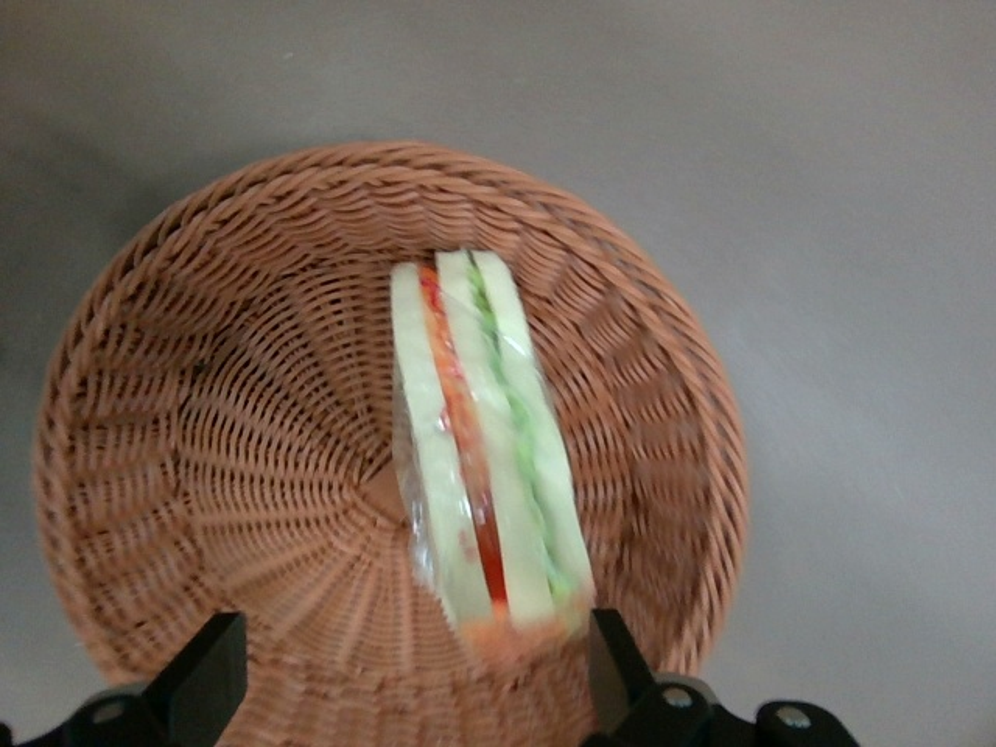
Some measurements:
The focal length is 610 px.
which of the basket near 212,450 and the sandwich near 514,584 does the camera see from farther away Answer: My answer is the basket.
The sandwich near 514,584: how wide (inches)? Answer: Approximately 1.9 in.
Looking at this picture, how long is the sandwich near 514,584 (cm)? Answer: 13.2 cm or so.
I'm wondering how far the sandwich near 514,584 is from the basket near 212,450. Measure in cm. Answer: Roughly 16.4 cm in a straight line.
